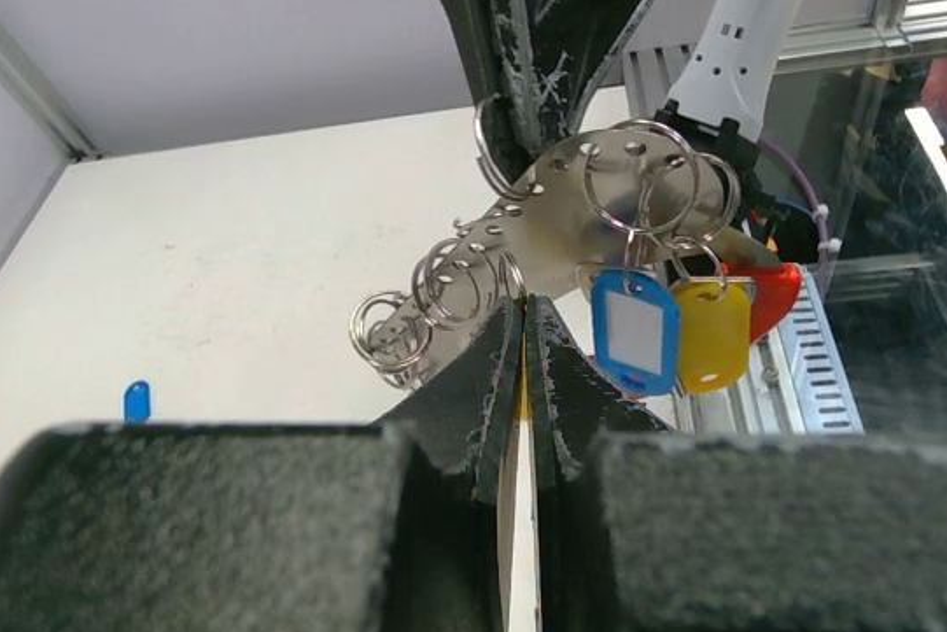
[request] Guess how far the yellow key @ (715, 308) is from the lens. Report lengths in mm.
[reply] 145 mm
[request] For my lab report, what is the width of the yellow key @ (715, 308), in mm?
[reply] 14 mm
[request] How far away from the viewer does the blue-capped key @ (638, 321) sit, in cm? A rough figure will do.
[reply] 15 cm
